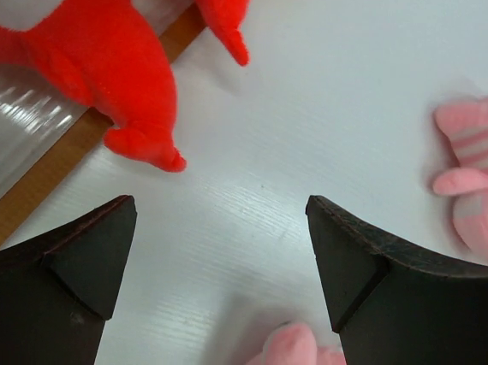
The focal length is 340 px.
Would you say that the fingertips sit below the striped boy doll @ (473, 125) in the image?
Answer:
yes
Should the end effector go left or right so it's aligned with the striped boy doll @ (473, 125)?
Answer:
right
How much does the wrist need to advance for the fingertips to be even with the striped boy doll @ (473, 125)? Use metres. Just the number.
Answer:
0.152
